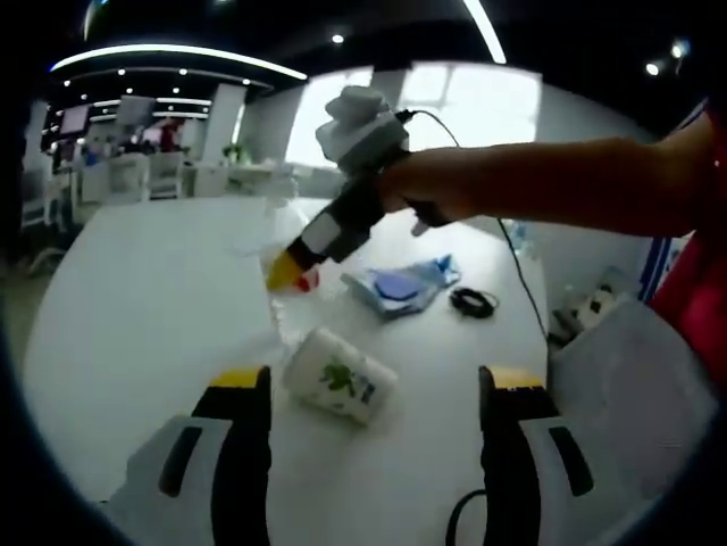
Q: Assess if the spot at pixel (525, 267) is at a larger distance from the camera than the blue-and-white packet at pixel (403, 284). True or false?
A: True.
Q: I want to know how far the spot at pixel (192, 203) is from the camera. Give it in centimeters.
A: About 70.0 centimeters.
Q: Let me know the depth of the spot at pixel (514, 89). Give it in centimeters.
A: About 176.6 centimeters.
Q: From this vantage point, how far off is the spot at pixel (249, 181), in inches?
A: About 111.3 inches.
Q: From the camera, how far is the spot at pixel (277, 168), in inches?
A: About 96.1 inches.
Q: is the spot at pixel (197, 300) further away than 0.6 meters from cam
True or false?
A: False.
